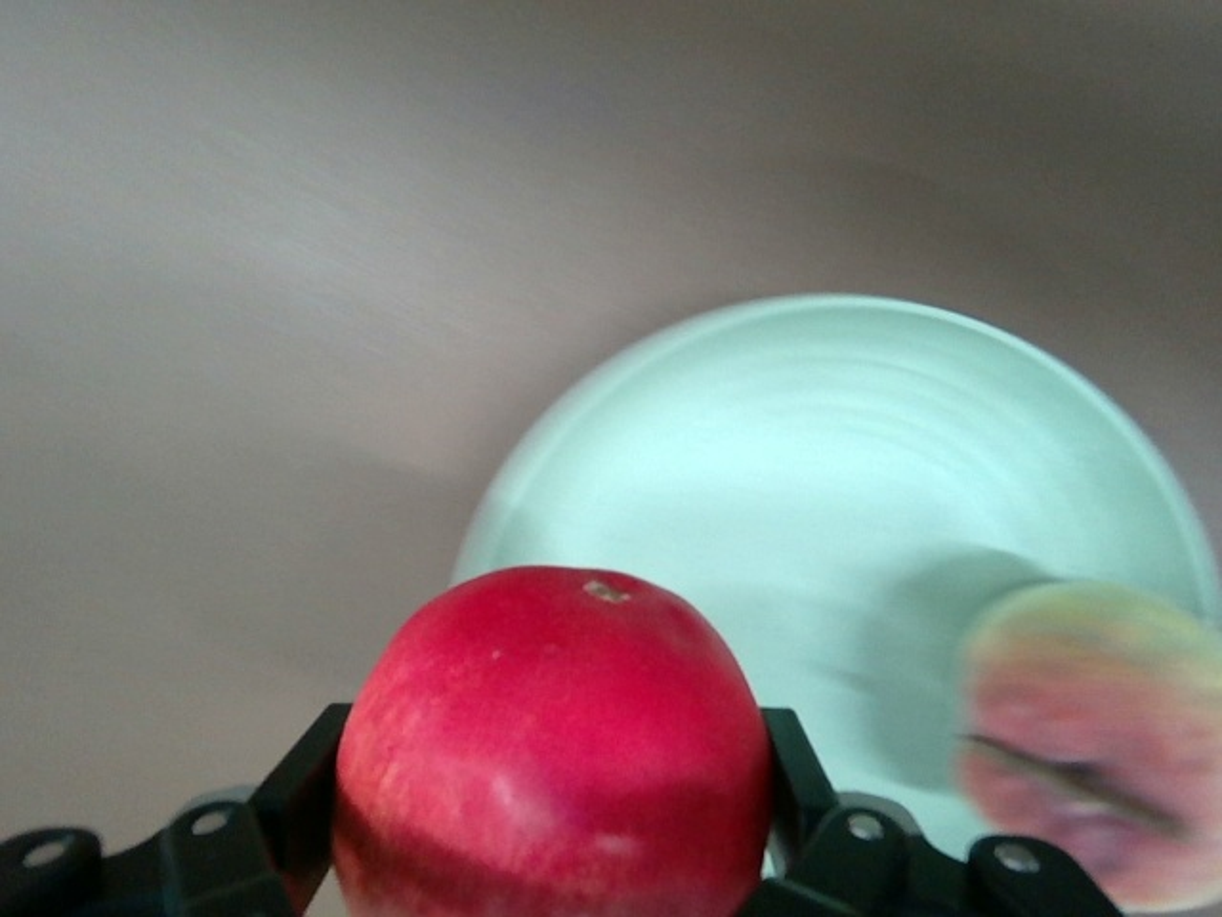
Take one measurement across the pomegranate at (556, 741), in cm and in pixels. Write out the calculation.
Actual size: about 7.4 cm
Opposite edges: (342, 741), (768, 741)
Size in pixels = 768 - 342 = 426 px
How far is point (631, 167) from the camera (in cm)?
23.3
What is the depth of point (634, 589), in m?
0.140
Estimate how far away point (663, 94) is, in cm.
23.1
